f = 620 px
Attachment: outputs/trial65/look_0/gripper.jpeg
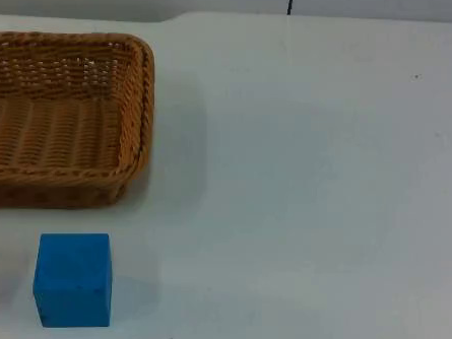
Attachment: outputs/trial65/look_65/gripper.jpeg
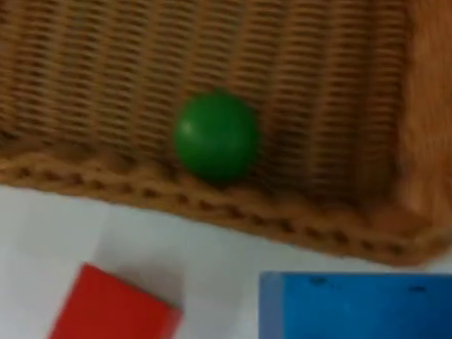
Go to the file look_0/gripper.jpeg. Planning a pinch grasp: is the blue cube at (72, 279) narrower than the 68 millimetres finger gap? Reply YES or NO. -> YES
